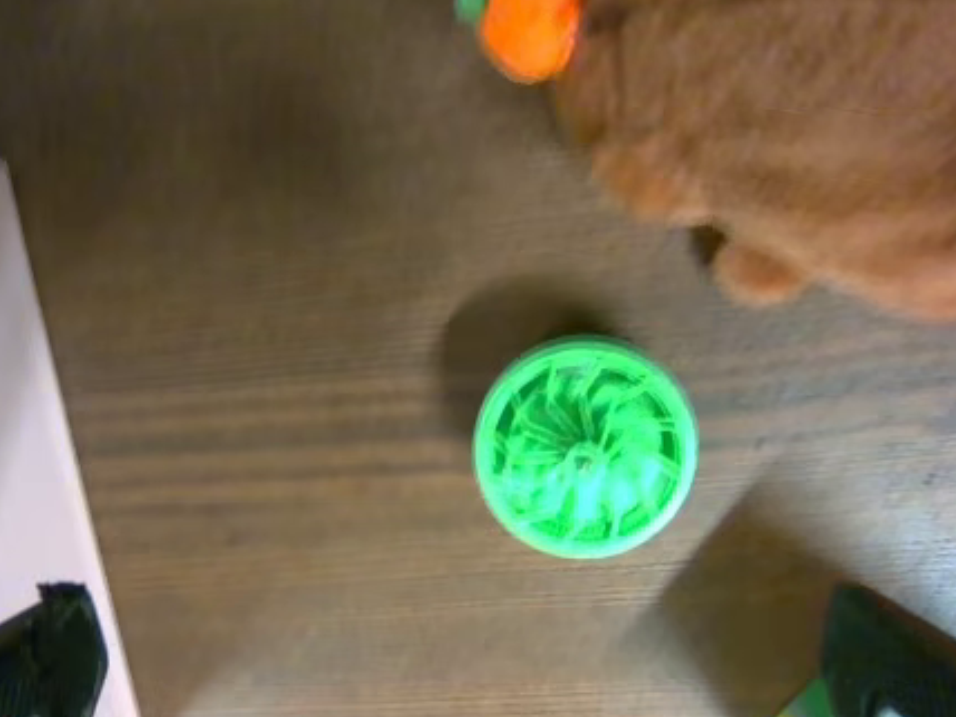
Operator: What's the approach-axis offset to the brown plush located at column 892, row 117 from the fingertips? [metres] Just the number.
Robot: 0.039
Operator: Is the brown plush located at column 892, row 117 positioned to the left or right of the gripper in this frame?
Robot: right
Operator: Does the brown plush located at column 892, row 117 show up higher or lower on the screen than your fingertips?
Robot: higher
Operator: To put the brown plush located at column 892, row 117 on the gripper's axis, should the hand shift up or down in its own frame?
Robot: up
